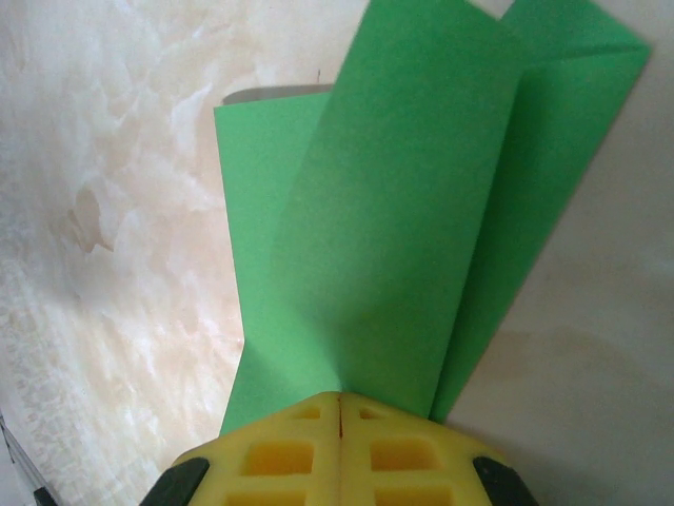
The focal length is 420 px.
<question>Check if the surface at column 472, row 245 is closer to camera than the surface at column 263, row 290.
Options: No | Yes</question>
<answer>Yes</answer>
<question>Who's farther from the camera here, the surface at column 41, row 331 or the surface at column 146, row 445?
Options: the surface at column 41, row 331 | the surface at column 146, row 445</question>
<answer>the surface at column 41, row 331</answer>
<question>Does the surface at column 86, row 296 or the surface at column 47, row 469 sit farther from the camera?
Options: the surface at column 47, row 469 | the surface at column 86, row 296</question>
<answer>the surface at column 47, row 469</answer>
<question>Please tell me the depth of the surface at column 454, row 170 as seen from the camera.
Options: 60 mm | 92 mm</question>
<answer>60 mm</answer>
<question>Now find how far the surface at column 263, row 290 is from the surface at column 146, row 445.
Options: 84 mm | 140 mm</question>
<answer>140 mm</answer>
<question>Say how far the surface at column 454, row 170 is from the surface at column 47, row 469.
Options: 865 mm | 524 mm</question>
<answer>524 mm</answer>
